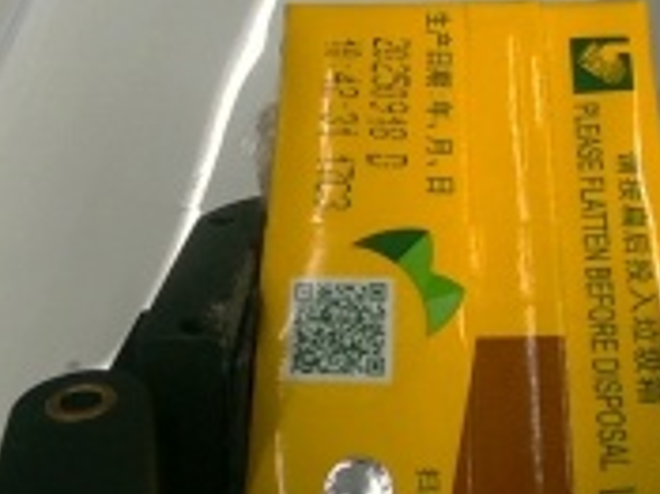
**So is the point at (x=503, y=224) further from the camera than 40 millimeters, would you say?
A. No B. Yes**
B.

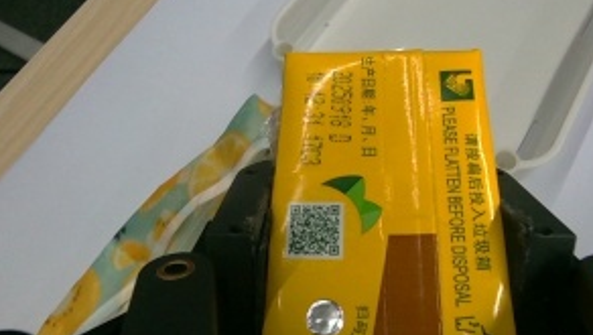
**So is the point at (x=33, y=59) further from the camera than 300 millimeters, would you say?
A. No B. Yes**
B.

